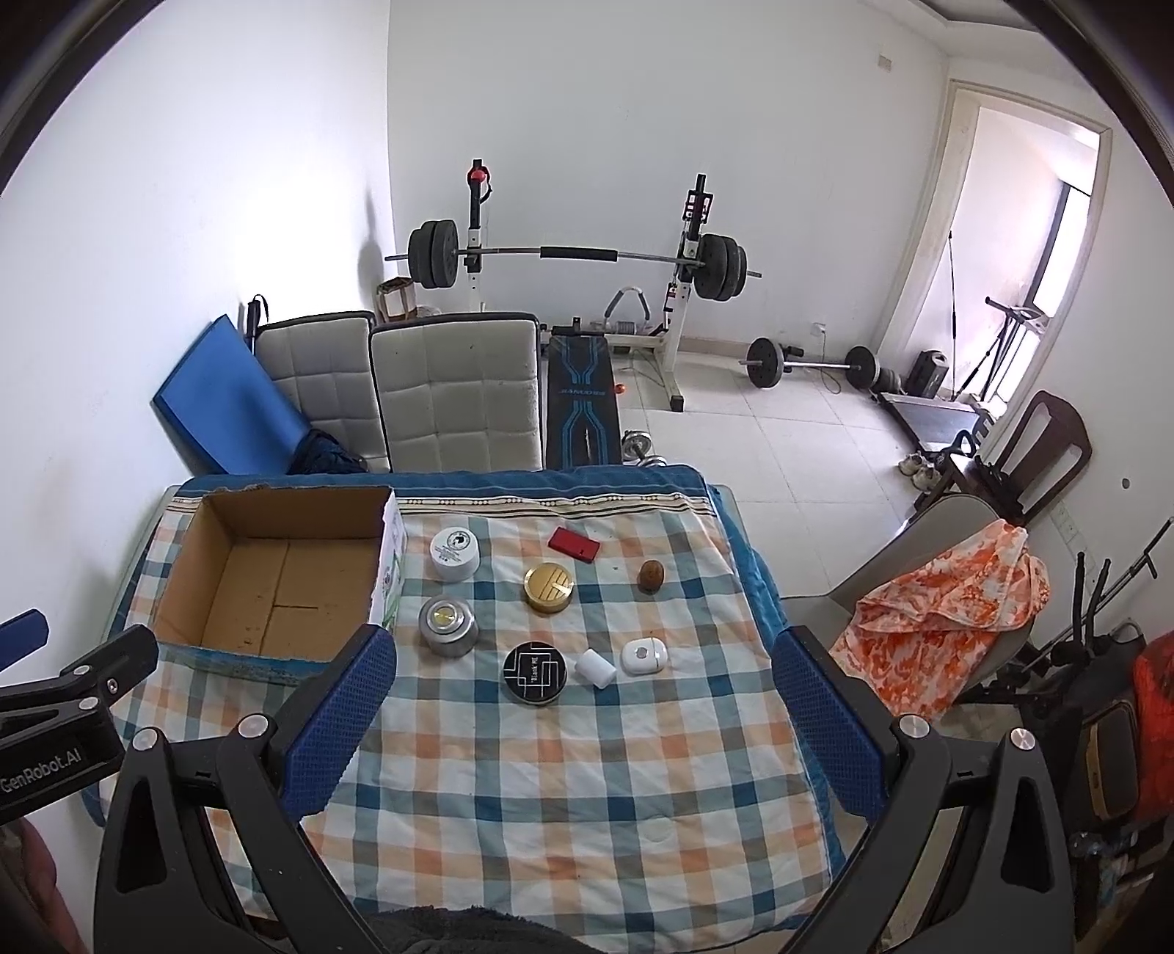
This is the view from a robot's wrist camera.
Carrying the cardboard box near [220, 528] to the small white cylinder means a horizontal move to the right in the frame.
To place the cardboard box near [220, 528] at the silver tin near [447, 625], the robot would have to move it horizontally to the right in the image.
Carrying the white case near [643, 656] to the cardboard box near [220, 528] means a horizontal move to the left in the frame.
